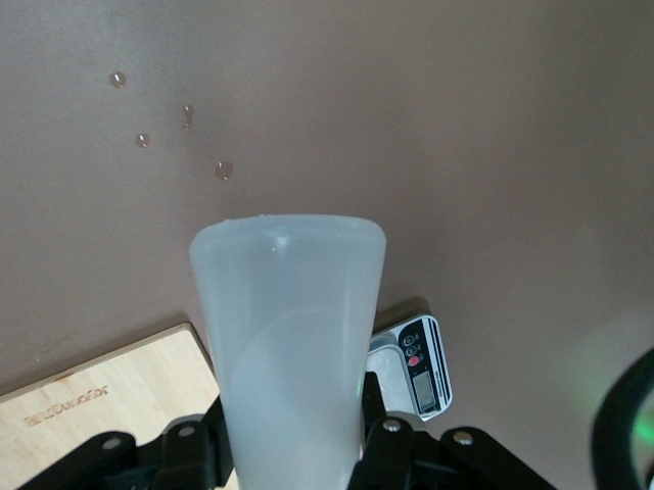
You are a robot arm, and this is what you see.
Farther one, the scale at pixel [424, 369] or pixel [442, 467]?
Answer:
scale at pixel [424, 369]
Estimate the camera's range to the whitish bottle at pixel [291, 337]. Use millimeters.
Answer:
123
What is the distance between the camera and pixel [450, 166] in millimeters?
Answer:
406
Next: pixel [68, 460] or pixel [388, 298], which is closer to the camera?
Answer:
pixel [68, 460]
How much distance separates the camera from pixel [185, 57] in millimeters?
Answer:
303
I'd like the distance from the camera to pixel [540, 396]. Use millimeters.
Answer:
578
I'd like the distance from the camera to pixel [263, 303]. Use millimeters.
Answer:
123
